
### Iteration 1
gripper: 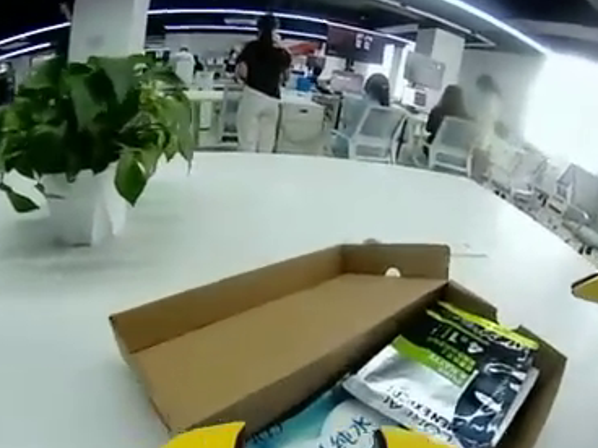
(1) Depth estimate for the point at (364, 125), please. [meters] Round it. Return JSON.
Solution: {"value_m": 2.55}
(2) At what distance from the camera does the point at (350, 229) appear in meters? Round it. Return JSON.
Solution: {"value_m": 0.61}
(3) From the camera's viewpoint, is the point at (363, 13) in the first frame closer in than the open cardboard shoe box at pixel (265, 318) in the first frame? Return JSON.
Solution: {"value": false}
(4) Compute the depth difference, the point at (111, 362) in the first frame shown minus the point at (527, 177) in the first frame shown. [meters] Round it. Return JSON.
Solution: {"value_m": -2.92}

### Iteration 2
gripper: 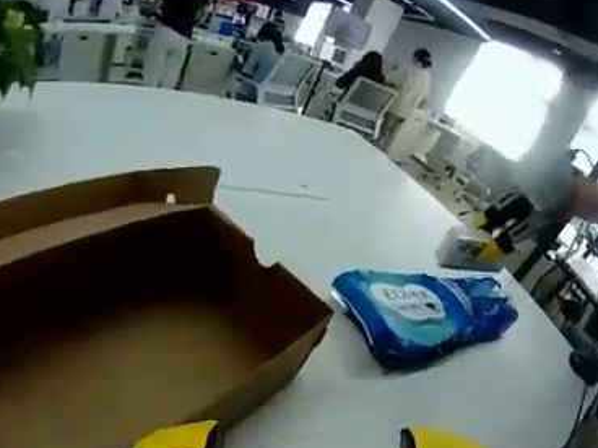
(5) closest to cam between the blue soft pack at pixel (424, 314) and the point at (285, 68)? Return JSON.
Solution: {"value": "blue soft pack at pixel (424, 314)"}
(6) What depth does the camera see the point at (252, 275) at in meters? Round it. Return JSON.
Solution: {"value_m": 0.28}
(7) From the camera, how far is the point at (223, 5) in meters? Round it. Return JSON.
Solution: {"value_m": 5.00}
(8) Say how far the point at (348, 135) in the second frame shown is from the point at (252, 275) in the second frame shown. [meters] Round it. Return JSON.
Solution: {"value_m": 0.96}
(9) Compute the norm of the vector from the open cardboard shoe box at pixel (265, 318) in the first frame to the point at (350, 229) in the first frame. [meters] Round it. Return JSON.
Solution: {"value_m": 0.33}

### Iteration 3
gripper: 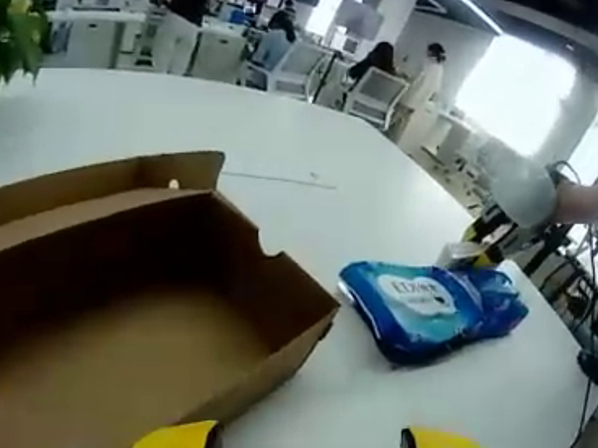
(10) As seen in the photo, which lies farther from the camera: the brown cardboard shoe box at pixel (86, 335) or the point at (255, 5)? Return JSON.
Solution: {"value": "point at (255, 5)"}
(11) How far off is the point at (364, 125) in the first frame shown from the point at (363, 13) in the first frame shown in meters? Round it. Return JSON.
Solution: {"value_m": 4.04}
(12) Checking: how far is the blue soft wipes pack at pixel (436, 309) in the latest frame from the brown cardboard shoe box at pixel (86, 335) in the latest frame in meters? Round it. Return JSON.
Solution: {"value_m": 0.35}
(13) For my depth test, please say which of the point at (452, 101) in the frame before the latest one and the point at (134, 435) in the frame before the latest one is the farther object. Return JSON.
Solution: {"value": "point at (452, 101) in the frame before the latest one"}
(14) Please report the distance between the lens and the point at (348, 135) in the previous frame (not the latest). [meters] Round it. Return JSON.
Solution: {"value_m": 1.15}
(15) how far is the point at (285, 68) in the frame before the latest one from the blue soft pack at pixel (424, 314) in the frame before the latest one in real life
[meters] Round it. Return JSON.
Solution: {"value_m": 2.49}
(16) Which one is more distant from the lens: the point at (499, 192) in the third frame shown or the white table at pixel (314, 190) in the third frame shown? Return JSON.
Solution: {"value": "white table at pixel (314, 190) in the third frame shown"}
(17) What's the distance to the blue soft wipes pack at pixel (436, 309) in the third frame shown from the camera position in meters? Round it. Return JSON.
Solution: {"value_m": 0.35}
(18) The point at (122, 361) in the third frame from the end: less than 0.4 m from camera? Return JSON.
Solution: {"value": true}
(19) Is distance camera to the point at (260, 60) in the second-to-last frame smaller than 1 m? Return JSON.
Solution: {"value": false}
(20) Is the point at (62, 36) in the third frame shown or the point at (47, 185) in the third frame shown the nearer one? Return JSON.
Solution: {"value": "point at (47, 185) in the third frame shown"}
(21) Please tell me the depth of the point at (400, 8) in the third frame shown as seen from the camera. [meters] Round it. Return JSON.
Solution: {"value_m": 4.65}
